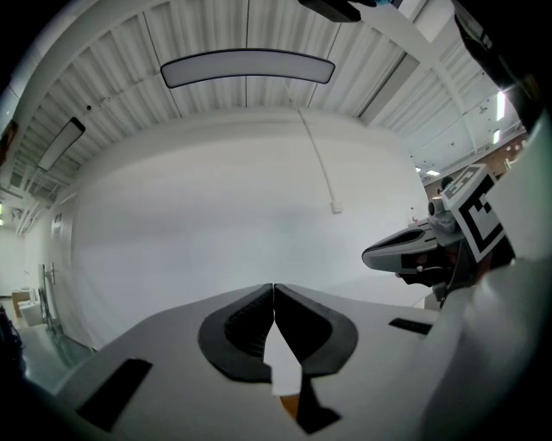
Next, the distance between the point at 256,203 and the white wall located at 216,216. Round it.
=> About 26 centimeters.
which one closer to camera, the point at 256,203 or the point at 310,145?
=> The point at 256,203.
Say the depth of the white wall located at 216,216. Round it.
=> About 77 centimeters.
The point at 393,190 and the point at 186,173: which one is nearer to the camera?
=> The point at 186,173.
What's the distance to the point at 346,126 from the camera position? Round it.
=> About 115 centimeters.
Has the point at 268,187 got more than 46 centimeters of space between it and the camera?
=> Yes.
Next, the distance between the point at 341,291 and the point at 186,173. Round it.
=> About 136 centimeters.
At what distance from the camera does the point at 341,291 appear? Round it.
=> About 77 centimeters.
